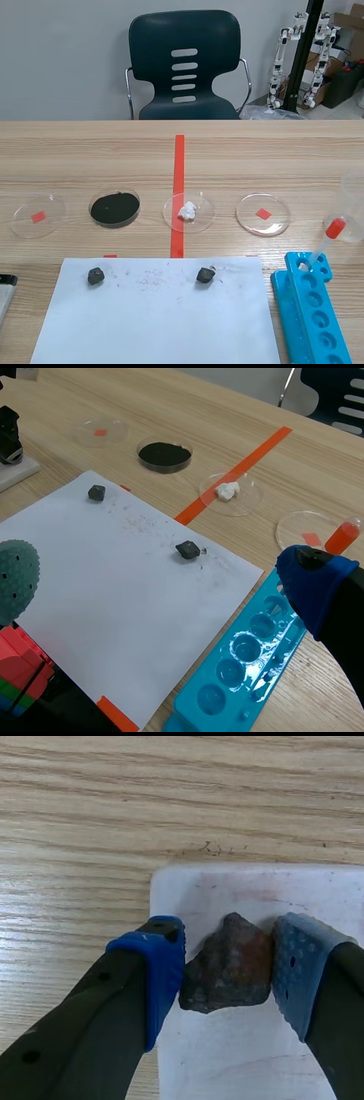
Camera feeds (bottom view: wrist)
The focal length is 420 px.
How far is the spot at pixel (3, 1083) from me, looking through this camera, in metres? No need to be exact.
I'd say 0.07 metres.
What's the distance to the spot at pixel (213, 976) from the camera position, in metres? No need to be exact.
Estimated at 0.13 metres.
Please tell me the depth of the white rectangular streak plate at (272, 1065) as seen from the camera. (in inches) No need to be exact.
It's 5 inches away.
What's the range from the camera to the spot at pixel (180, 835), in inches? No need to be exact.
It's roughly 5 inches from the lens.
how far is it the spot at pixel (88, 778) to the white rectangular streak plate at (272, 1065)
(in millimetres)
About 101 millimetres, straight-line.
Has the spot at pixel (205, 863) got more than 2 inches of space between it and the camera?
yes
